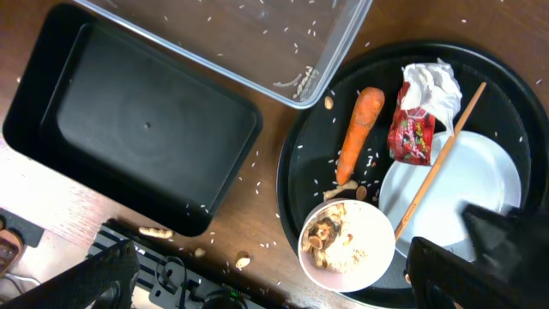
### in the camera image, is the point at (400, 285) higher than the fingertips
no

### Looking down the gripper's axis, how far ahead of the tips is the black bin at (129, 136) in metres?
0.271 m

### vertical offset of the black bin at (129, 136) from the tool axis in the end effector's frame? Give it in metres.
down 0.068 m

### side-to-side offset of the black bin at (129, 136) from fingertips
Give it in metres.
left 0.195 m

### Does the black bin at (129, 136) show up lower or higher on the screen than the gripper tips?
higher

